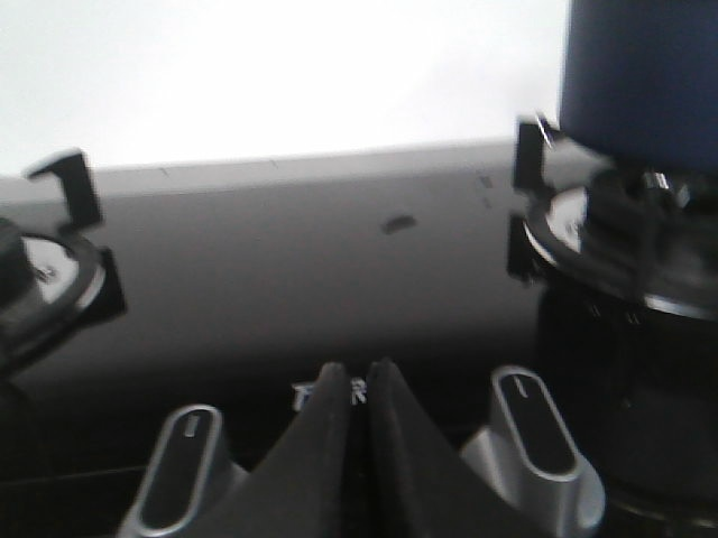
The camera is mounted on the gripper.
- For my depth test, please say which of the spot at (57,455) and the spot at (531,512) is the farther object. Return JSON.
- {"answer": "spot at (57,455)"}
- Find out if the spot at (367,141) is farther than 1.1 metres from the camera
Return JSON.
- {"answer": false}
- Do you think the spot at (256,28) or the spot at (661,54) is closer to the camera? Return JSON.
- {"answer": "spot at (661,54)"}
- Which is closer: the spot at (632,136), the spot at (635,493)? Return JSON.
- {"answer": "spot at (635,493)"}
- Distance, the spot at (57,455) to the spot at (531,512)? [m] A rough figure will do. Return JSON.
- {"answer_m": 0.18}
- Distance, the spot at (632,136) to the spot at (635,493)? [m] A rough figure will do. Return JSON.
- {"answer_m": 0.17}
